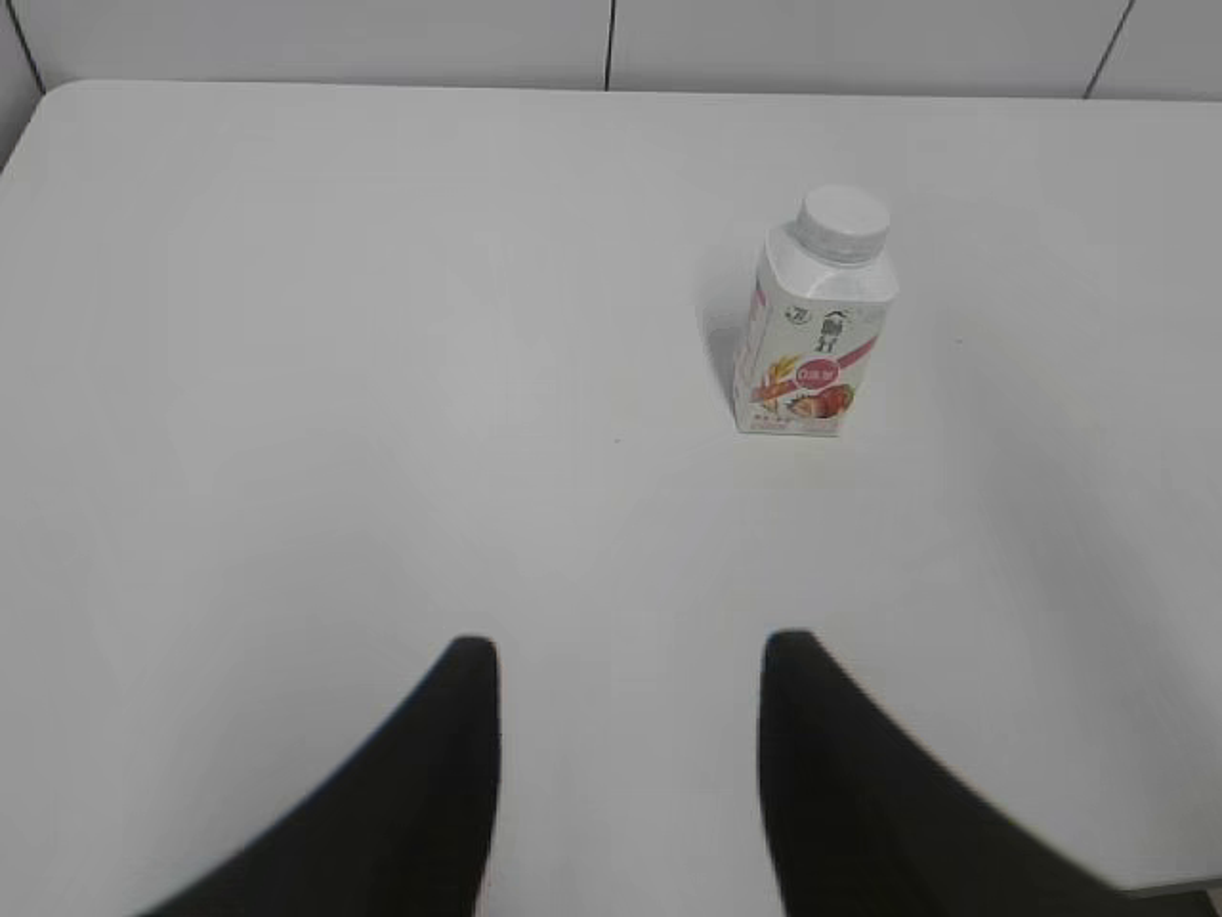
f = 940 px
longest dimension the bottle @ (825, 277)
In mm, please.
Roughly 118 mm.
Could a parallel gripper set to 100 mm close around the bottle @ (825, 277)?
Yes
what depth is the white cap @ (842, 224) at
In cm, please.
I'd estimate 39.0 cm.
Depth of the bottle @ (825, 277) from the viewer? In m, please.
I'd estimate 0.392 m.
